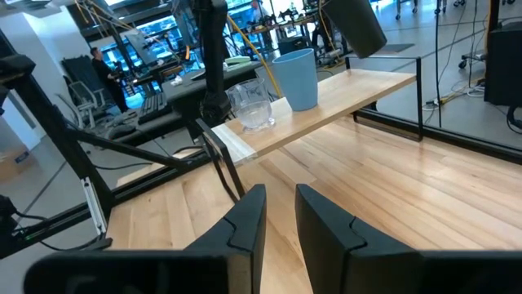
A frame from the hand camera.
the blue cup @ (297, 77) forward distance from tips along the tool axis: 40.5 cm.
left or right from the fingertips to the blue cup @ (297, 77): Right.
